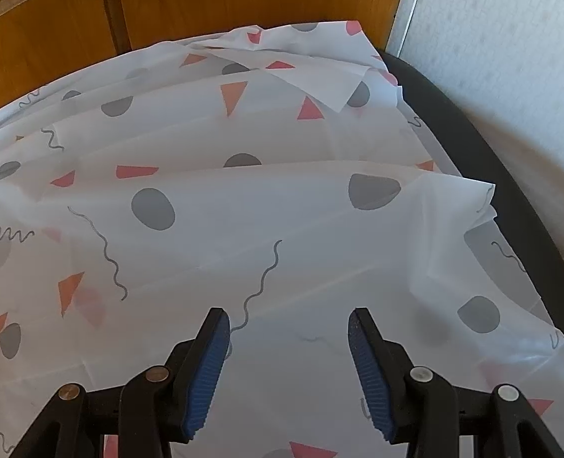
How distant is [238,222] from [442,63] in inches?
14.37

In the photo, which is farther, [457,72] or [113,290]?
[457,72]

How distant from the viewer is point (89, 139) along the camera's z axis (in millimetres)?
222

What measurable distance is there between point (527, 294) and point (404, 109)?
221mm

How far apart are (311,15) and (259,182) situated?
0.30 m

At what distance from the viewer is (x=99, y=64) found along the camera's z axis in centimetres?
27.6

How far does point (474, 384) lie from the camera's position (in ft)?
0.52

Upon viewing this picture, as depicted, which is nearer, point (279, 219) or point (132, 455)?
point (132, 455)

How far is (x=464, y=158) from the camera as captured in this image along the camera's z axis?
0.27 m

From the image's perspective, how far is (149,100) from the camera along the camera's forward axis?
229 millimetres

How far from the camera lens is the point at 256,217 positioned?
0.18 metres

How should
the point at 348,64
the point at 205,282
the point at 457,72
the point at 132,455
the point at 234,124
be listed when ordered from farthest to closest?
1. the point at 457,72
2. the point at 348,64
3. the point at 234,124
4. the point at 205,282
5. the point at 132,455

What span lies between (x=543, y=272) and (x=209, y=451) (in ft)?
1.00

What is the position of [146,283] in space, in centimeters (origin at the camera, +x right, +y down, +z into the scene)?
(-8.9, 3.5, 18.5)

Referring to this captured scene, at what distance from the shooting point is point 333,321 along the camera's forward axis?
18.1 centimetres

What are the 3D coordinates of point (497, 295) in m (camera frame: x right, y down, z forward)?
(0.167, 0.051, 0.193)

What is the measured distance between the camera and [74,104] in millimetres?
259

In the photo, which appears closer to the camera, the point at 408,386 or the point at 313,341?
the point at 408,386

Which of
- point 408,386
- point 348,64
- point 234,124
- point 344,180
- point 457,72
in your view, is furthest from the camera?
point 457,72

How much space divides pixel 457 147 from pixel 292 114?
0.575 feet

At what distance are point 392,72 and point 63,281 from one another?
41.8 cm

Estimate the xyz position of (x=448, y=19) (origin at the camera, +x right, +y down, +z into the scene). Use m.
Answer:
(0.217, -0.277, 0.290)

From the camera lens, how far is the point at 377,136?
0.867ft
